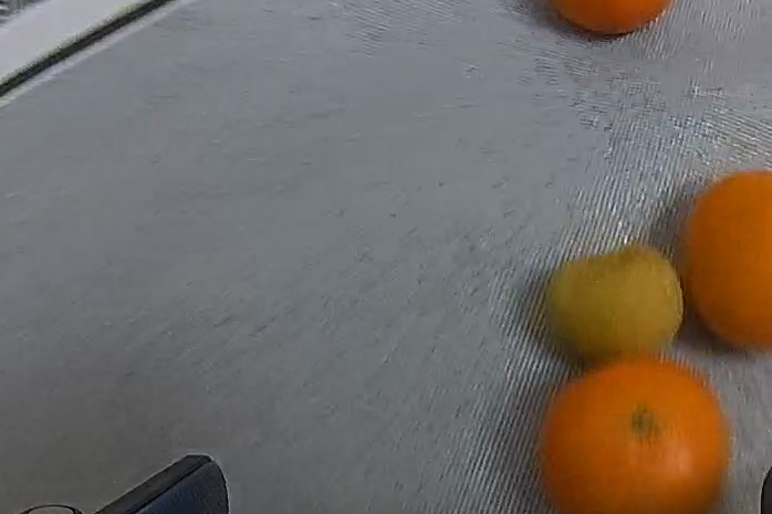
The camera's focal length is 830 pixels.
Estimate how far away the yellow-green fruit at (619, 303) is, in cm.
17.3
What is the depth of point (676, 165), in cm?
20.1
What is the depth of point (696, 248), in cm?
17.1
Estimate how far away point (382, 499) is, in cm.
17.0
